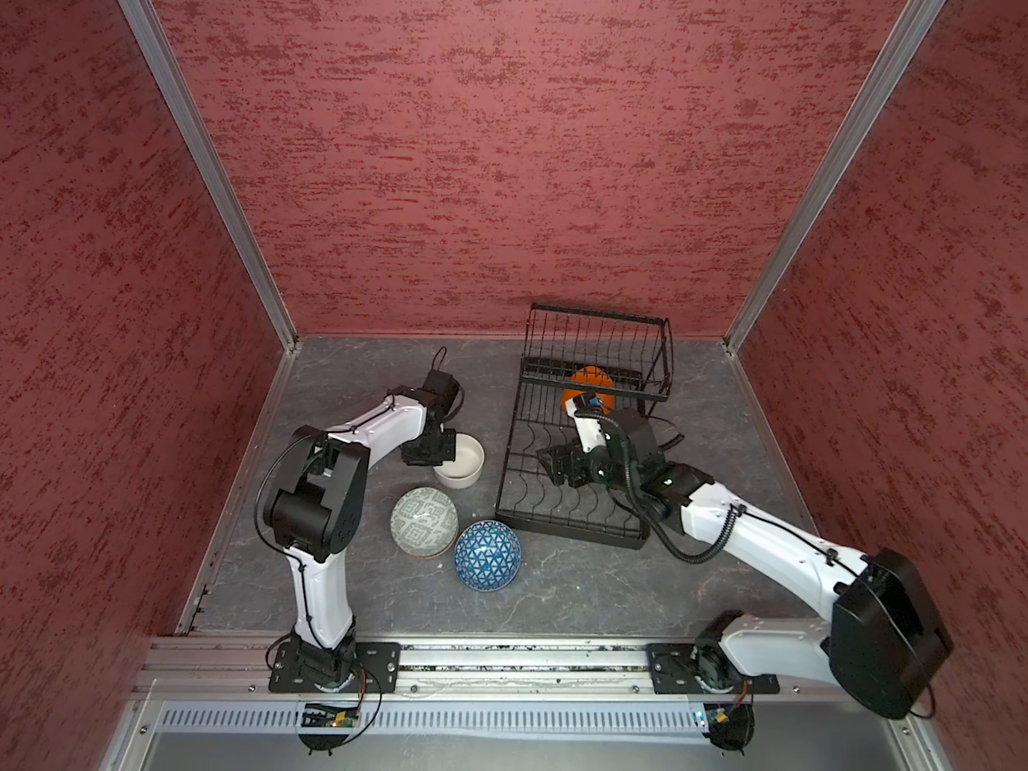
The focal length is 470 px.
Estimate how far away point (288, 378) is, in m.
1.172
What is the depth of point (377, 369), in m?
1.170
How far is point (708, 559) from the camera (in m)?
0.515
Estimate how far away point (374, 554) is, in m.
0.872
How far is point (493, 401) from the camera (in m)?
1.110
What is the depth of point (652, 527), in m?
0.590
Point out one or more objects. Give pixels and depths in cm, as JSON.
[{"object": "green patterned ceramic bowl", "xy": [425, 522], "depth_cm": 87.0}, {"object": "blue patterned ceramic bowl", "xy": [487, 554], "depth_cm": 84.5}]
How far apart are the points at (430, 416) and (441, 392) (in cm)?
8.7
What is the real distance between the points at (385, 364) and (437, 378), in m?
0.402
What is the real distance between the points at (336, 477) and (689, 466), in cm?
45.1
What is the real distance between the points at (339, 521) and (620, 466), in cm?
39.6
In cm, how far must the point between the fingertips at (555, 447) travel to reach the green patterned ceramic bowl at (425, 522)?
28.0
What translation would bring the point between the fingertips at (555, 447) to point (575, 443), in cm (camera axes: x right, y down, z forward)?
2.2, -1.7, -8.0
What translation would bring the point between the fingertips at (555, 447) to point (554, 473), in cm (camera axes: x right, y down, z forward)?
-1.4, 2.9, -9.2
